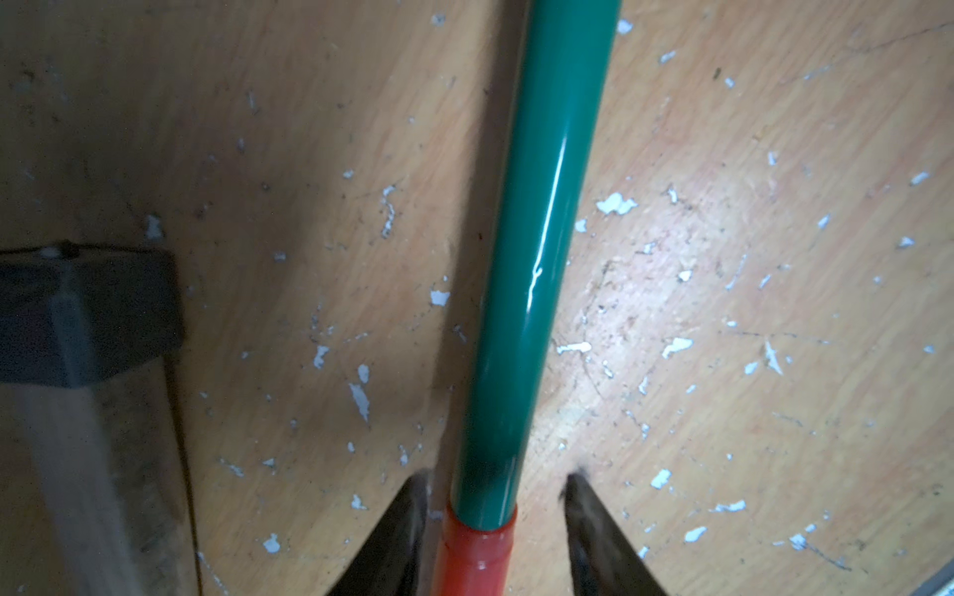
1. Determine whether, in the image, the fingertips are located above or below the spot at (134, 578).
above
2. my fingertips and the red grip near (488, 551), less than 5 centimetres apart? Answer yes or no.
yes
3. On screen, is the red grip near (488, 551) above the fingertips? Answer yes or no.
no
